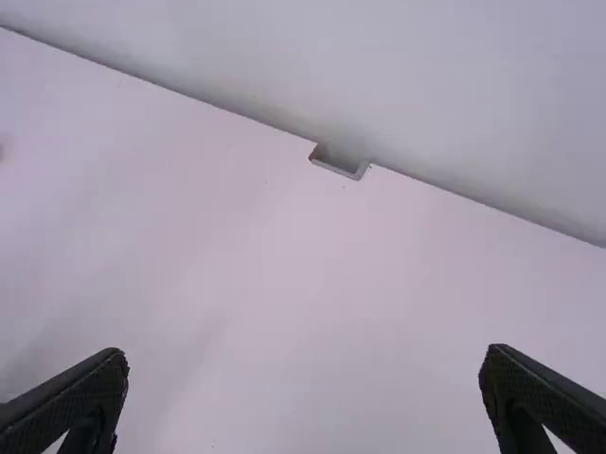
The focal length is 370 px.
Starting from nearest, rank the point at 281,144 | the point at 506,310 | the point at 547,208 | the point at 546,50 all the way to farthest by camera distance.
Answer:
the point at 546,50, the point at 506,310, the point at 547,208, the point at 281,144

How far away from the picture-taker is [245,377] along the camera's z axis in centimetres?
29.5

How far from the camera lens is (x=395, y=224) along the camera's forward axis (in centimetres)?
37.4

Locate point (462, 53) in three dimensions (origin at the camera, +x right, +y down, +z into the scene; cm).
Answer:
(13.2, -14.8, 30.6)

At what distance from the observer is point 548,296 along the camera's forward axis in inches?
12.96

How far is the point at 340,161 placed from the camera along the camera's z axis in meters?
0.444

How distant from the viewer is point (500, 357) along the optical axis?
8.6cm

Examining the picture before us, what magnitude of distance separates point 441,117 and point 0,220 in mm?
461

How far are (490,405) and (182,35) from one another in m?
0.494

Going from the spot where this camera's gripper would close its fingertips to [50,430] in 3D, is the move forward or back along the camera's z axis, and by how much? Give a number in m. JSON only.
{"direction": "back", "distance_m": 0.026}

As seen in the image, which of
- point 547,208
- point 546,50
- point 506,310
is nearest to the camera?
point 546,50

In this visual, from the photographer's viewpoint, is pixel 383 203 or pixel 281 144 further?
pixel 281 144

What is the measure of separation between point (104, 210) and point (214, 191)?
0.380 ft

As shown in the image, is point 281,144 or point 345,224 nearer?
point 345,224

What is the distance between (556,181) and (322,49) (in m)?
0.259

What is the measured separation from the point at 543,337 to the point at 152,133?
460mm

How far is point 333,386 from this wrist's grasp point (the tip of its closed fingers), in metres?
0.216

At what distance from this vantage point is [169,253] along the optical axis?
359mm

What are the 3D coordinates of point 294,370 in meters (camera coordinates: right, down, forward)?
(-0.008, 0.112, 0.298)

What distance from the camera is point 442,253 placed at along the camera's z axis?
355 mm

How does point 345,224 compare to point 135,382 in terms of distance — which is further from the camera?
point 345,224

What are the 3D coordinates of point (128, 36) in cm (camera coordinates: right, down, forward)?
(-23.8, -26.4, 49.7)

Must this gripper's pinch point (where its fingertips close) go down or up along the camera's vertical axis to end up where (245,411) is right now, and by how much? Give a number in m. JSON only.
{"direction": "down", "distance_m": 0.103}

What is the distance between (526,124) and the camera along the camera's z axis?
1.060 ft

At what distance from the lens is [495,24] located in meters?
0.279

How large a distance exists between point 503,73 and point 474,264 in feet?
0.550

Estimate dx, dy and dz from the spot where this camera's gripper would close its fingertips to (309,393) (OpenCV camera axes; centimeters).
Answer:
(0.3, 9.2, 19.4)
